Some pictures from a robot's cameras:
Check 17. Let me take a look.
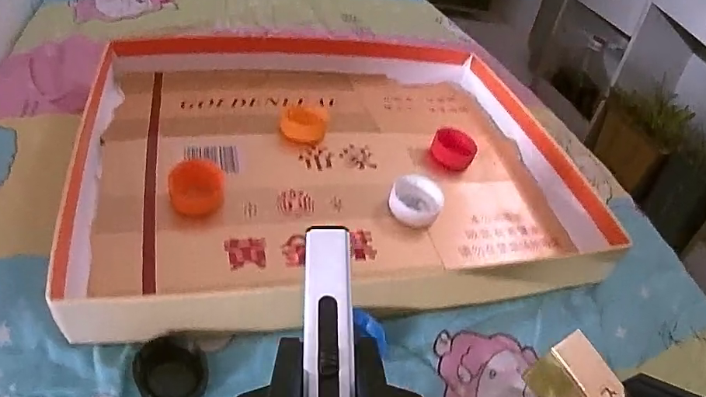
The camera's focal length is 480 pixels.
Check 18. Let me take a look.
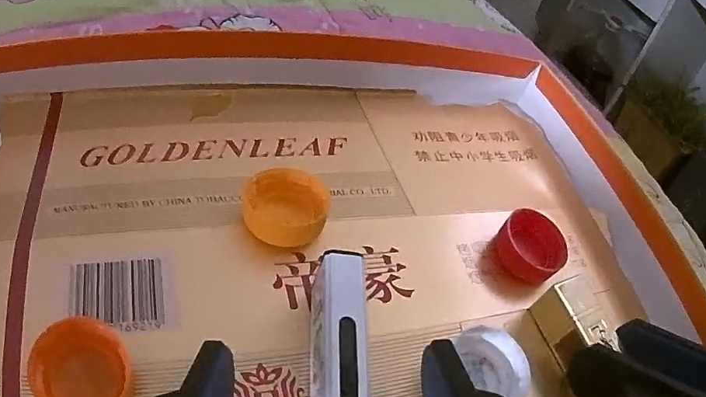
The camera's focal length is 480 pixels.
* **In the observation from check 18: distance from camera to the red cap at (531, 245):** 18 cm
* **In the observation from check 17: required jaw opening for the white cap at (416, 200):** 3 cm
